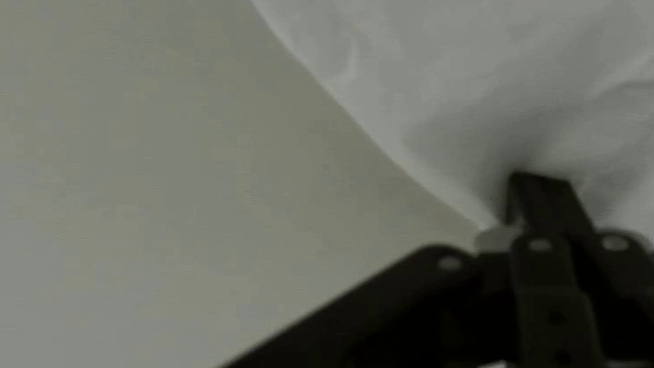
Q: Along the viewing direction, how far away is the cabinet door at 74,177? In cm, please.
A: 19.2 cm
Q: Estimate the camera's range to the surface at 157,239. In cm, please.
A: 19.6 cm
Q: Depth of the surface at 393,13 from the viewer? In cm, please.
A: 16.7 cm
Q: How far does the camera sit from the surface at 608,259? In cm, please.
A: 11.7 cm
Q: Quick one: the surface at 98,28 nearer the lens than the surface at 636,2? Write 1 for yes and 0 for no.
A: 0
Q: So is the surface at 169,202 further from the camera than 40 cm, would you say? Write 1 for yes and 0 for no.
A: 0
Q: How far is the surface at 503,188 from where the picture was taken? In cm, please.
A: 16.8 cm
